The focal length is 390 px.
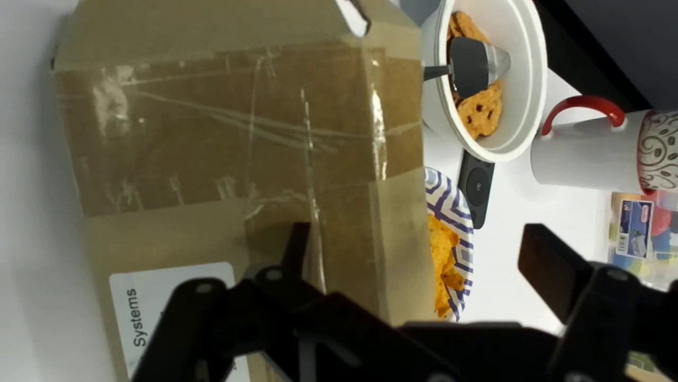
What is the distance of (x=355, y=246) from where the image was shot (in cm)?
15.9

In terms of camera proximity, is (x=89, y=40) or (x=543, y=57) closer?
(x=89, y=40)

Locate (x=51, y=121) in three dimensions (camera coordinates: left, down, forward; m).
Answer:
(0.130, -0.032, 0.175)

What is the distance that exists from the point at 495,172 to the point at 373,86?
31.0 cm

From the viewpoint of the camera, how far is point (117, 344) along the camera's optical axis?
0.16 metres

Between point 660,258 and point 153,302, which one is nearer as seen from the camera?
point 153,302

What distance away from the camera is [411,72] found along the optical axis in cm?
16.5

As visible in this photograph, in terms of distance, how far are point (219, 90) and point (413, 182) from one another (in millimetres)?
89

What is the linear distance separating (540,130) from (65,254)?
1.539 ft

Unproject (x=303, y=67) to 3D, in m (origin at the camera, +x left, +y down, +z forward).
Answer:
(0.014, -0.047, 0.145)

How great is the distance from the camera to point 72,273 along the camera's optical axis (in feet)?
0.59

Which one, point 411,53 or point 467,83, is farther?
point 467,83

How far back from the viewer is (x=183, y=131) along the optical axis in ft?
0.48

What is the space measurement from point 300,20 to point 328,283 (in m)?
0.10

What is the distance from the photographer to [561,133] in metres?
0.44

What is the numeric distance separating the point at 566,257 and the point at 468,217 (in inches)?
7.83

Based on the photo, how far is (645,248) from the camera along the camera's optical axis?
602 millimetres

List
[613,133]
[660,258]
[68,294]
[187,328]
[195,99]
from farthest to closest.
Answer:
[660,258], [613,133], [68,294], [195,99], [187,328]

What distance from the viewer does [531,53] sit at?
350 mm

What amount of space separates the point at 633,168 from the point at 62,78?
452 mm

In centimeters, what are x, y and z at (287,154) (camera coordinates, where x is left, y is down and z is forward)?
(2.1, -1.5, 15.1)

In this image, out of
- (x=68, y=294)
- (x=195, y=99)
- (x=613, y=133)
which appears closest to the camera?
(x=195, y=99)

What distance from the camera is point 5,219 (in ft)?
0.53
